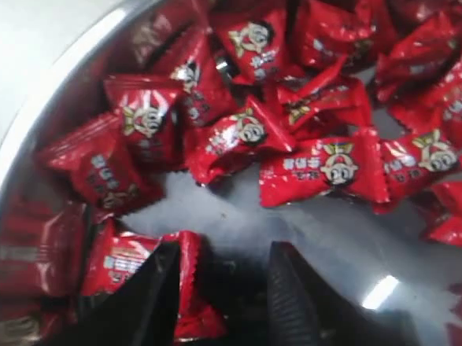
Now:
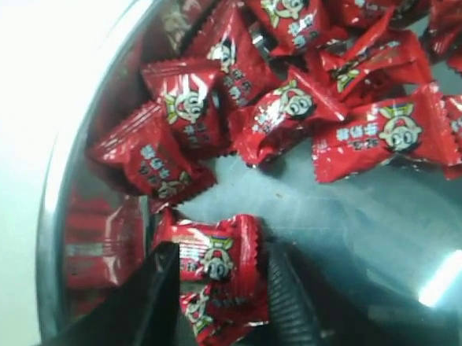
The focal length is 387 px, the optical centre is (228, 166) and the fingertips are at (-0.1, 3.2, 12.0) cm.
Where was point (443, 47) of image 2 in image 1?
[385, 96]
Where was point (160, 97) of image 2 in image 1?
[119, 108]
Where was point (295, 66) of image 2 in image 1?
[253, 95]
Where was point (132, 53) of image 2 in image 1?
[97, 63]
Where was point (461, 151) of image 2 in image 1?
[390, 190]
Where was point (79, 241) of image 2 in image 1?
[14, 244]
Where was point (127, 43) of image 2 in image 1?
[93, 52]
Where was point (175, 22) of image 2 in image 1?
[143, 37]
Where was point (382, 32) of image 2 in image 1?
[334, 77]
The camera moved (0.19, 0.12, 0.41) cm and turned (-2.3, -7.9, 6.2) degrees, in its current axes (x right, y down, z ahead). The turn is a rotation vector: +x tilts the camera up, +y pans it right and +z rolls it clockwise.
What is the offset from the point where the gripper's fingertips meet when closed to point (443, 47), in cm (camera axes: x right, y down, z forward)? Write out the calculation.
Same point in image 1: (385, 96)
Lens distortion: small
Without the rotation = (385, 96) rotated by (2.3, 7.9, -6.2) degrees = (443, 53)
Shift in y = 53 − 47 = 6 px, too small to triangulate
Depth ≈ 13.3 cm
Right of the camera = (x − centre x) × depth ÷ focal length = (443 − 228) × 13.3 ÷ 387 = 7.4 cm
Down from the camera = (y − centre y) × depth ÷ focal length = (47 − 166) × 13.3 ÷ 387 = -4.1 cm
From the fingertips = (right, down, depth) − fingertips = (7.4, -4.1, 13.3) − (-0.1, 3.2, 12.0) = (7.5, -7.3, 1.3) cm
Between the fingers? no
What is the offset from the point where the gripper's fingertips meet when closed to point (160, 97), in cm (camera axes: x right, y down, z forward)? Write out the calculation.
Same point in image 1: (119, 108)
Lens distortion: small
Without the rotation = (119, 108) rotated by (2.3, 7.9, -6.2) degrees = (168, 103)
Shift in x = 168 − 160 = 8 px, too small to triangulate
Depth ≈ 13.8 cm
Right of the camera = (x − centre x) × depth ÷ focal length = (160 − 228) × 13.8 ÷ 387 = -2.4 cm
Down from the camera = (y − centre y) × depth ÷ focal length = (97 − 166) × 13.8 ÷ 387 = -2.5 cm
From the fingertips = (right, down, depth) − fingertips = (-2.4, -2.5, 13.8) − (-0.1, 3.2, 12.0) = (-2.3, -5.7, 1.8) cm
Between the fingers? no
